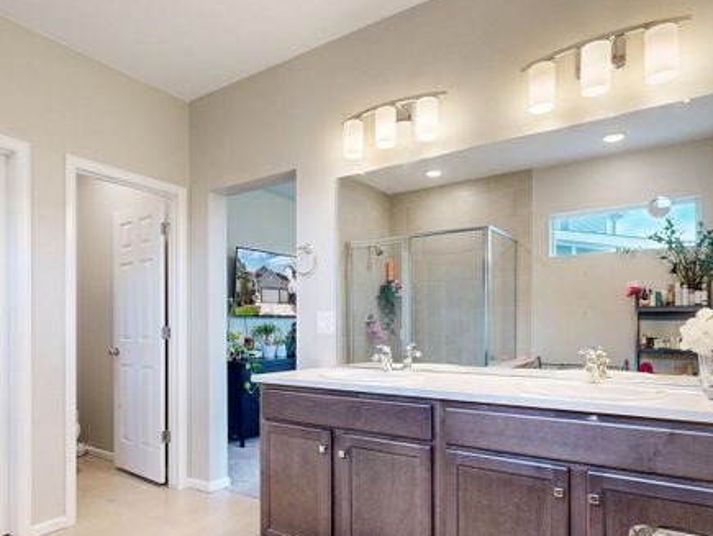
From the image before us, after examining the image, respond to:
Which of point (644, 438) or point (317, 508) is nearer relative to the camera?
point (644, 438)

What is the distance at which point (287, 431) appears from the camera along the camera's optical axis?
2.08m

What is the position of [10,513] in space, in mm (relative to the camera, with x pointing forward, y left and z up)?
(2256, 1833, -1308)

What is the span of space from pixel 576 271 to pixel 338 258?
1.20 metres

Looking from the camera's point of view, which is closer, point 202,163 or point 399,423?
point 399,423

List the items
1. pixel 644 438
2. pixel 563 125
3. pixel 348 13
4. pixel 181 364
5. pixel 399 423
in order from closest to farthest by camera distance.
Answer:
pixel 644 438 → pixel 399 423 → pixel 563 125 → pixel 348 13 → pixel 181 364

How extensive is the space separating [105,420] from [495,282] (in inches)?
128

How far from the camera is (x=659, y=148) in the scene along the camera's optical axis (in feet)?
6.59

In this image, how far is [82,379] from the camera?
388cm

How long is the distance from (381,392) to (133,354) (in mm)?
2343

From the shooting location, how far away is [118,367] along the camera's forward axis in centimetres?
351

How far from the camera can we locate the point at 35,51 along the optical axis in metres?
2.67

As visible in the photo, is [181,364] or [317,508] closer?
[317,508]

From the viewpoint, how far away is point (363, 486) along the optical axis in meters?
1.83

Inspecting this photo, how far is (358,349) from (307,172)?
1.09 meters

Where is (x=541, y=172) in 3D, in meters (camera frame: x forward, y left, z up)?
(2.24, -0.80, 0.39)

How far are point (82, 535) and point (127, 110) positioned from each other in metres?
2.54

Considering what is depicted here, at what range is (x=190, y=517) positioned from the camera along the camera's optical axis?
8.49 ft

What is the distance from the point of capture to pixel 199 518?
2.57 m

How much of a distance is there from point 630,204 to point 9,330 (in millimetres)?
3034

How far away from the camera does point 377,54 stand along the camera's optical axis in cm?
275

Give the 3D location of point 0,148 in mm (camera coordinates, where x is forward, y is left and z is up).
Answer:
(2472, 1867, 599)

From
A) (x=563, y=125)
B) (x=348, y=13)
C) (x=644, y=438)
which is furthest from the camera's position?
(x=348, y=13)
